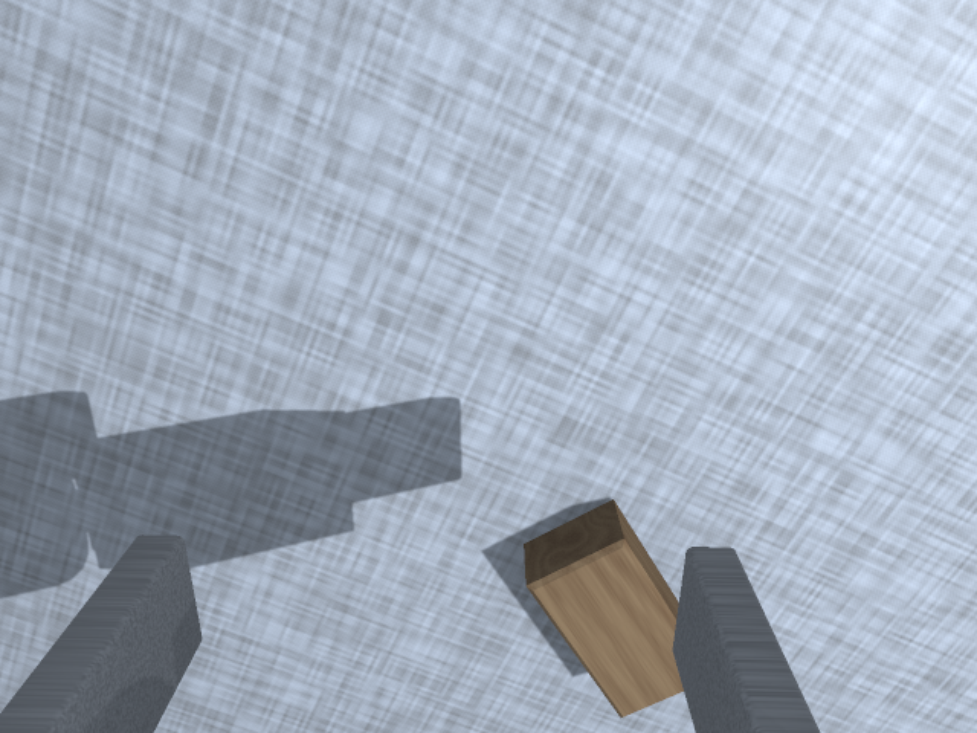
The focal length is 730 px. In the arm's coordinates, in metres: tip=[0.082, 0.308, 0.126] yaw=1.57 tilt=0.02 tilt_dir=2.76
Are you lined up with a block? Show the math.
Block: at (608, 605)
Going straight down, the gripper lands at: (458, 404)
Error right in the picture ≈ 0.039 m
Error up in the picture ≈ -0.046 m
Picture right, in the arm's axes = (cos(yaw), sin(yaw)) = (cos(1.57), sin(1.57)) = (0.001, 1.000)
Picture up, in the arm's axes = (-sin(yaw), cos(yaw)) = (-1.000, 0.001)
Move = error right · picture right + error up · picture up = 0.039 · (0.001, 1.000) + (-0.046) · (-1.000, 0.001) = (0.046, 0.039) m
New position = tip + move = (0.082, 0.308) + (0.046, 0.039) = (0.128, 0.347) m
Length of the move = √(0.046² + 0.039²) = 0.060 m
Lined up (within 0.02 m)? 0.060 ≥ 0.02, so no
